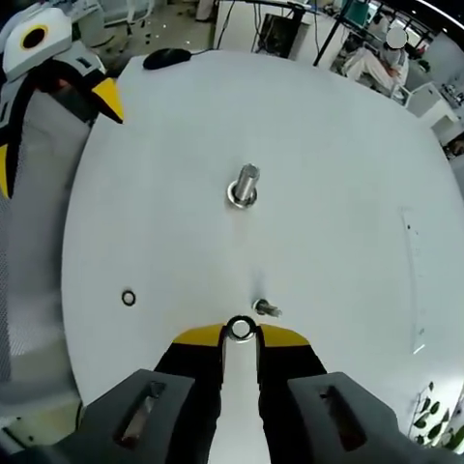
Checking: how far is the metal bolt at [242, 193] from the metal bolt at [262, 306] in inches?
4.8 in
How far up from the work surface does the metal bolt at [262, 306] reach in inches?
2.0 in
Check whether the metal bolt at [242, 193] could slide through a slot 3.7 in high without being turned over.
yep
